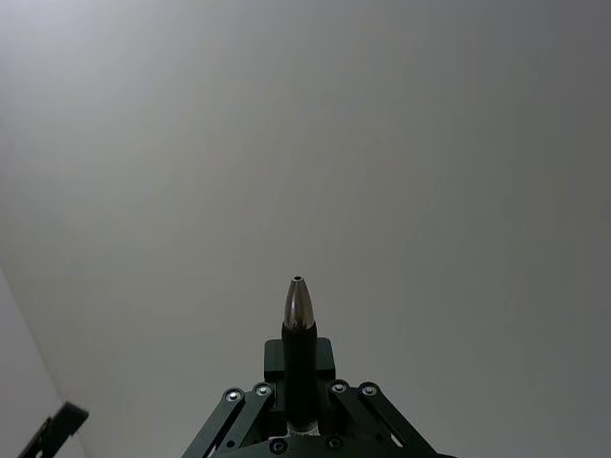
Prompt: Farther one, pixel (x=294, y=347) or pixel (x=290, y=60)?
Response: It's pixel (x=290, y=60).

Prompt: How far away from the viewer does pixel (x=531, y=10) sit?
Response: About 29.2 cm from the camera.

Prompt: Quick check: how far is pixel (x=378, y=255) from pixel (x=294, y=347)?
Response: My estimate is 27.1 cm.

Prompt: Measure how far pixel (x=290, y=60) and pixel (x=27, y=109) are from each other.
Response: Looks like 44.6 cm.

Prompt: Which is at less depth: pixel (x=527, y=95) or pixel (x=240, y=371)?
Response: Pixel (x=527, y=95) is nearer.

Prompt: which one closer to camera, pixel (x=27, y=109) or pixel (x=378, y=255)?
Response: Should be pixel (x=378, y=255).

